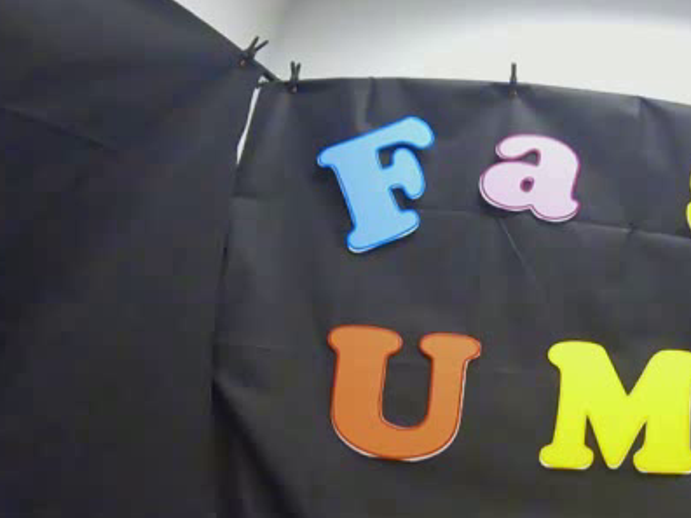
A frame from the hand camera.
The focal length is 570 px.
Say which is nearer to the lens: the spot at <407, 440> or the spot at <259, 189>. Reply in plain English.
Answer: The nearer to the camera, of the spot at <407, 440> and the spot at <259, 189>, is the spot at <407, 440>.
Say which is nearer to the lens: the spot at <191, 53> or the spot at <337, 37>. Reply in plain English.
Answer: The nearer to the camera, of the spot at <191, 53> and the spot at <337, 37>, is the spot at <191, 53>.
What's the camera depth reading for the spot at <309, 372> in centimetres? No need to be exact. Reply in plain English.
Answer: The depth of the spot at <309, 372> is 115 cm.
What's the straight distance from the spot at <259, 189> over to the spot at <168, 93> in centimetres? No need to be exact. Reply in plain English.
Answer: The 3D distance between the spot at <259, 189> and the spot at <168, 93> comes to 35 cm.
